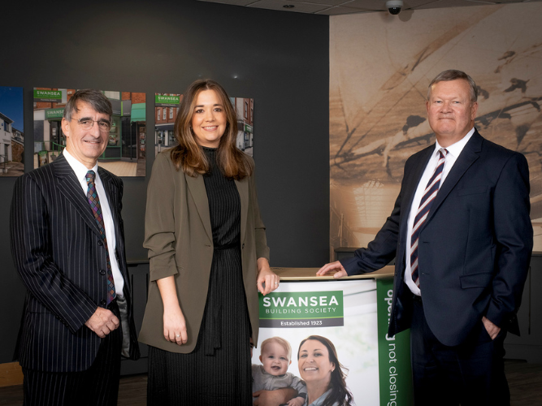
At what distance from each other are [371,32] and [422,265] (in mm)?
3556

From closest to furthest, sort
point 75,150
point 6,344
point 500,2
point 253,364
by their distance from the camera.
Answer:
1. point 75,150
2. point 253,364
3. point 6,344
4. point 500,2

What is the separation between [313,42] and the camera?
5072 millimetres

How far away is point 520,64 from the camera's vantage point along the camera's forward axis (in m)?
4.76

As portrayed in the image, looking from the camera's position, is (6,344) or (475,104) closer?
(475,104)

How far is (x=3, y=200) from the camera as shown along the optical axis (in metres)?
4.01

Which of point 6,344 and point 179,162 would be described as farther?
point 6,344

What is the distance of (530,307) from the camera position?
4.49 metres

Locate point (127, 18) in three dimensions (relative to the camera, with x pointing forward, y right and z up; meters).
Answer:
(4.37, -1.26, 1.62)

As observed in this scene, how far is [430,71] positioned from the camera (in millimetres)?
4956

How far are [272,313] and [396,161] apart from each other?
3.10 metres

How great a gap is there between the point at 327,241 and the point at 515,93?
231 centimetres

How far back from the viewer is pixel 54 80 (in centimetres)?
412

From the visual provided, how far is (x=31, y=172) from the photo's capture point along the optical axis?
1.89 m

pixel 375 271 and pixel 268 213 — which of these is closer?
pixel 375 271

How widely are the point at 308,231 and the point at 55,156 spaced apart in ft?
8.15

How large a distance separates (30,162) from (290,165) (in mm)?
2382

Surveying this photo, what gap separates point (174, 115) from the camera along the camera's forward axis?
14.9 feet

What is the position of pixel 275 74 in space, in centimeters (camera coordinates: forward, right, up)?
(498, 4, 128)

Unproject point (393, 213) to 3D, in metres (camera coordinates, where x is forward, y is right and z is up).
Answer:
(2.59, 0.64, -0.05)

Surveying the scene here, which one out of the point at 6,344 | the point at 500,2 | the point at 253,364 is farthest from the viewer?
the point at 500,2

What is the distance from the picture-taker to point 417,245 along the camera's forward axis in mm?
2200

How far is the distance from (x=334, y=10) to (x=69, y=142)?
365 cm
